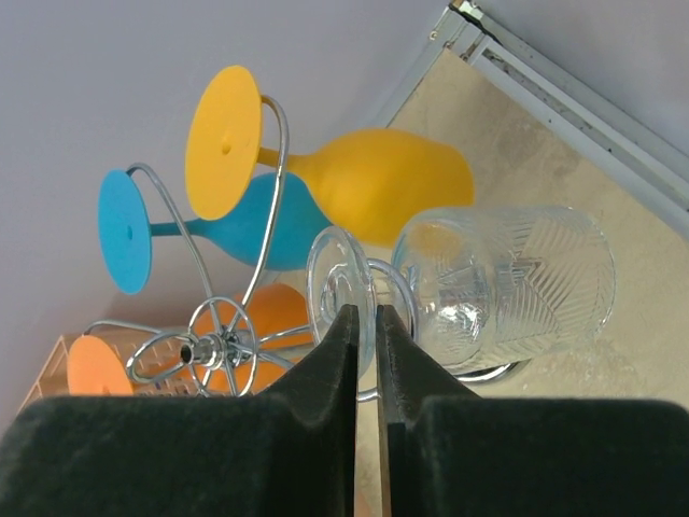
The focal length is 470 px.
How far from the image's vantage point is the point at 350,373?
0.295 feet

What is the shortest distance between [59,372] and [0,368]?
6.7 centimetres

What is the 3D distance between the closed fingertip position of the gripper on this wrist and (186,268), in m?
0.496

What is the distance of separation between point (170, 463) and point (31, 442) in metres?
0.010

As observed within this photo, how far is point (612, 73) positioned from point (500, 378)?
31.0 cm

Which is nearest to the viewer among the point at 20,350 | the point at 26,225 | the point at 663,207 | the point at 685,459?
the point at 685,459

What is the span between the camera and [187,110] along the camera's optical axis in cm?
44.2

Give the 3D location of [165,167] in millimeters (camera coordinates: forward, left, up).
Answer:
(473, 176, 90)

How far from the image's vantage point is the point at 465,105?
517 mm

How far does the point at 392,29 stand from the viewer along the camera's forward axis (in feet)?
1.709

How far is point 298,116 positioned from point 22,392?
0.472 meters

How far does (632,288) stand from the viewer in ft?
1.307

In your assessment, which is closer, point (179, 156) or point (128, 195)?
point (128, 195)

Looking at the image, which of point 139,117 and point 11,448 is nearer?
point 11,448

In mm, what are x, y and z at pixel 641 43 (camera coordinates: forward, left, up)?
(351, -232, 168)

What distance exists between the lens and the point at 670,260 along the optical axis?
0.381 m

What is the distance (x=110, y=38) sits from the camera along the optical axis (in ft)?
1.196

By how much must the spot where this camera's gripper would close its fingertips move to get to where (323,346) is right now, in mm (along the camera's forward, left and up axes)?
(-43, 12, -2)

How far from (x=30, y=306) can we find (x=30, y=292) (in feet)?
0.073

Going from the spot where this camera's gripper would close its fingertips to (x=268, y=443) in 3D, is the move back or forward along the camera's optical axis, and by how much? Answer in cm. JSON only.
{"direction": "back", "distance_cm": 11.7}

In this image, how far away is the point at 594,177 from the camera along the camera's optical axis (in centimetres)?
42.5

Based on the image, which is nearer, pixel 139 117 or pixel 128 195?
pixel 128 195

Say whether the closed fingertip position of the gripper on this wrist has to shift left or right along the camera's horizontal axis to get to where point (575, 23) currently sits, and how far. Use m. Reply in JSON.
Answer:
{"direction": "right", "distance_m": 0.199}

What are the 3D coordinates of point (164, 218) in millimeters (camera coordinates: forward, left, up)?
(510, 191, 43)

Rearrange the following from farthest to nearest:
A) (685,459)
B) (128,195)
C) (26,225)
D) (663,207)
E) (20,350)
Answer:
(20,350)
(26,225)
(663,207)
(128,195)
(685,459)

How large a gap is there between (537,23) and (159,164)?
40.1cm

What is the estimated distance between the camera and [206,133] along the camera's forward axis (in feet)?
0.824
